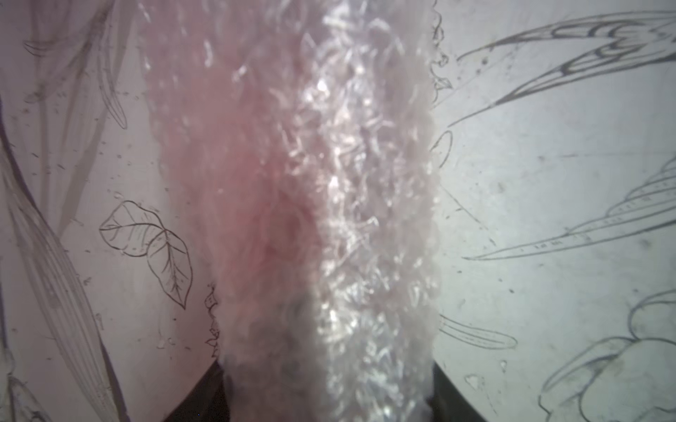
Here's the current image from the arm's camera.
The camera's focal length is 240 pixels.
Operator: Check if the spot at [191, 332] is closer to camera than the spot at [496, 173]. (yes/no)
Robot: No
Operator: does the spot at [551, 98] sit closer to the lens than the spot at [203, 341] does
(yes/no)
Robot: Yes
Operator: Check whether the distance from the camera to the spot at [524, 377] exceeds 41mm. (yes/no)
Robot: Yes
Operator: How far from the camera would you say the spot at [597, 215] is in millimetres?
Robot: 94mm
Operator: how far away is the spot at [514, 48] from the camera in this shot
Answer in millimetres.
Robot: 96mm
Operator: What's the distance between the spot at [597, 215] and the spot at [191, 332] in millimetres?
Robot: 192mm
